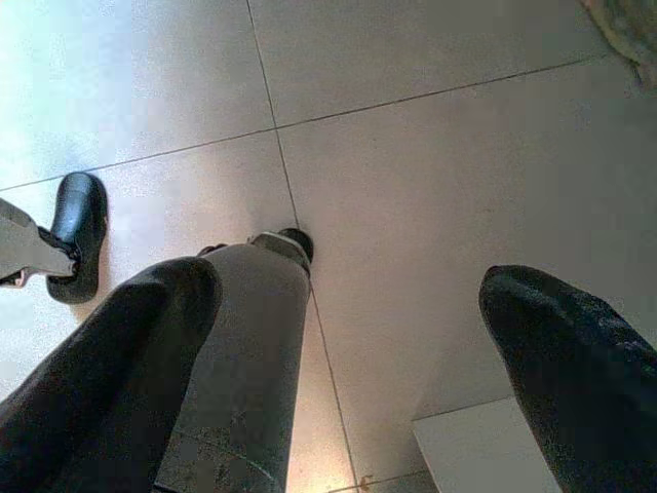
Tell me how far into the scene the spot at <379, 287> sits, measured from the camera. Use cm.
62.8cm

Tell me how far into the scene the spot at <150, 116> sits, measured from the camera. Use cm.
59.6cm

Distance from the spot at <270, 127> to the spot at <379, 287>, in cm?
28.5cm

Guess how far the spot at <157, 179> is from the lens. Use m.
0.606m

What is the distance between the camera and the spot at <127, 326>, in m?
0.068m

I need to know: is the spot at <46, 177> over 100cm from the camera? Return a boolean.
false

